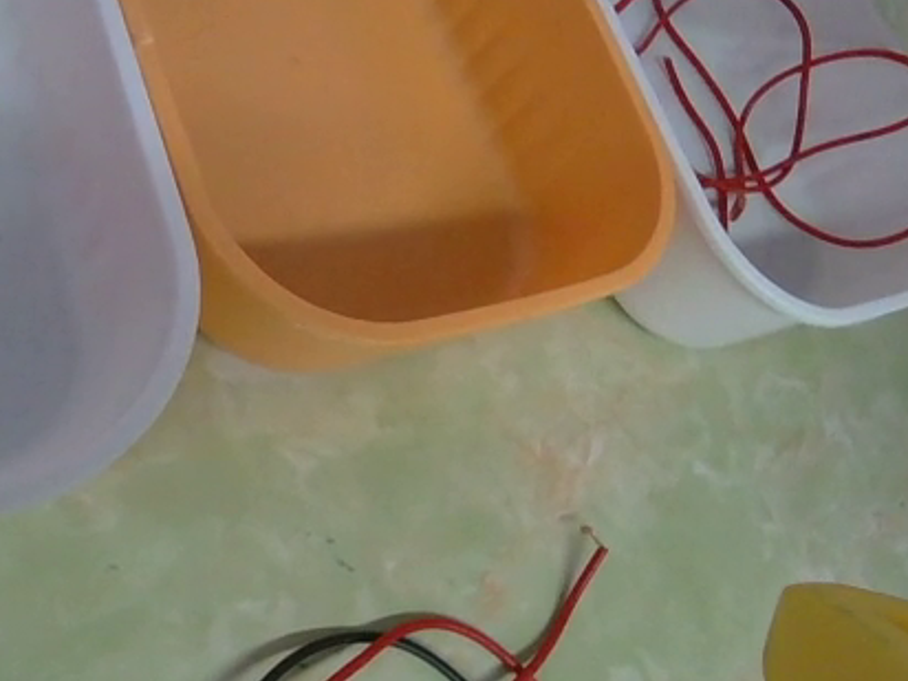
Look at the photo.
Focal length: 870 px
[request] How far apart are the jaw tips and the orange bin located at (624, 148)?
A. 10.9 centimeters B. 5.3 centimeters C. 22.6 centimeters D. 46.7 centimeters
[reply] C
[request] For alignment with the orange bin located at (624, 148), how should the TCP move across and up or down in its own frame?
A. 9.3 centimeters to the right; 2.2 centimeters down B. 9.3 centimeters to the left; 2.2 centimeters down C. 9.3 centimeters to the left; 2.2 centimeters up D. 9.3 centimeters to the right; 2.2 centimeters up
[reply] A
